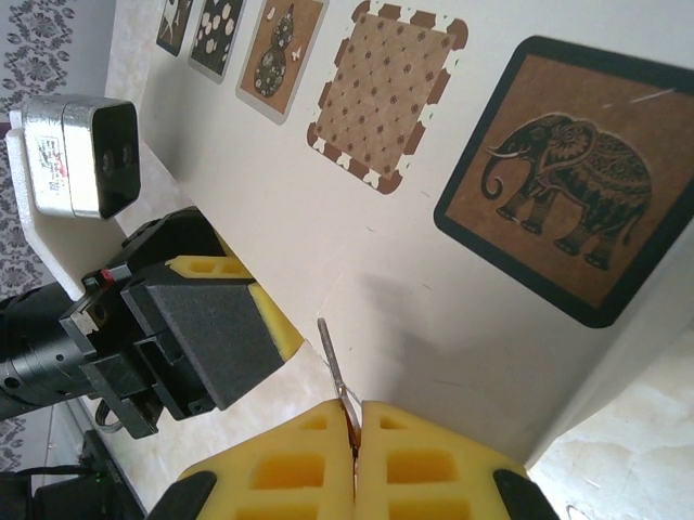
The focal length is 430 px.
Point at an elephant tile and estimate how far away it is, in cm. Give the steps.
Pixel: (569, 186)
Edges: (526, 284), (641, 59)
Span in pixels = sqrt((641 - 526)**2 + (284 - 59)**2) = 253 px
Physical span ~ 3.8 cm
Depth = focal length * physical span / span in pixels = 430 * 3.8 / 253 = 6.5 cm
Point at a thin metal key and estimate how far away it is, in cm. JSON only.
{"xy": [333, 360], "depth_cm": 10.8}
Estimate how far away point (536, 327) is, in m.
0.073
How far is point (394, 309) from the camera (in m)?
0.096
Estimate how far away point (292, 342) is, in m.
0.162
